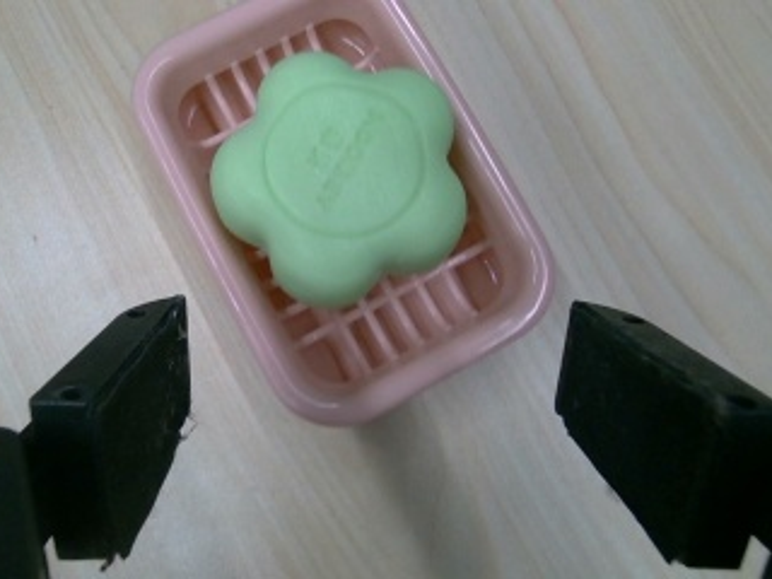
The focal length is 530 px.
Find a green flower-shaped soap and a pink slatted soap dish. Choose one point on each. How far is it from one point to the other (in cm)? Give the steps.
Green flower-shaped soap: pixel (338, 170), depth ≈ 12.6 cm
Pink slatted soap dish: pixel (510, 290), depth ≈ 14.7 cm
Offset in the image plane ≈ 5.7 cm
Depth offset = 14.7 - 12.6 = 2.1 cm
Distance = √(offset in the image plane² + depth offset²) = √(5.7² + 2.1²) = 6.1 cm
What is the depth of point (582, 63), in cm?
18.3
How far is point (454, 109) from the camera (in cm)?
14.6
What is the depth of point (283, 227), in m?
0.125
